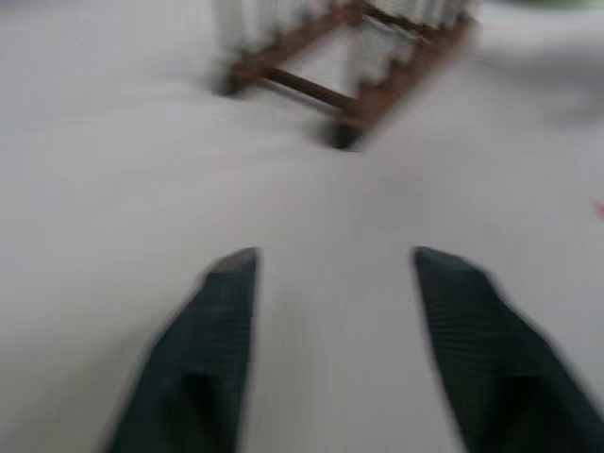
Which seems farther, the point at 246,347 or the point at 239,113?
the point at 239,113

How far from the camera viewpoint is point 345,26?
335 millimetres

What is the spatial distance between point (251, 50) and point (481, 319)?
0.832ft

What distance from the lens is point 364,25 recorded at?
1.106 feet

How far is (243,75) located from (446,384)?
0.23m

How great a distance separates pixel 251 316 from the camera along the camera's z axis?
0.288ft

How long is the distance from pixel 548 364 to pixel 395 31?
0.33 m

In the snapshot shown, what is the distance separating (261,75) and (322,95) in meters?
0.05

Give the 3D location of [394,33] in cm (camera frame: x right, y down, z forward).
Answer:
(8.0, -17.1, 32.4)

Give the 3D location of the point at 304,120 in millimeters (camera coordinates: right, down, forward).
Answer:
(1, -71, 246)

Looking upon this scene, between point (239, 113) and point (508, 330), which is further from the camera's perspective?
point (239, 113)

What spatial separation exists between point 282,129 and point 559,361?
0.20m

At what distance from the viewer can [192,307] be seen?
0.07 m

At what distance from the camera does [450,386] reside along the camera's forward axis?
3.10 inches

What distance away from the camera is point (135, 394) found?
60 mm

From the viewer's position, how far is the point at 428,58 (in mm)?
273

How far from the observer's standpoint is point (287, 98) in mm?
261

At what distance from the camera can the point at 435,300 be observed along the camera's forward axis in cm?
8.9

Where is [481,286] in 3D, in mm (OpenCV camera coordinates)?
(37, 12, 77)
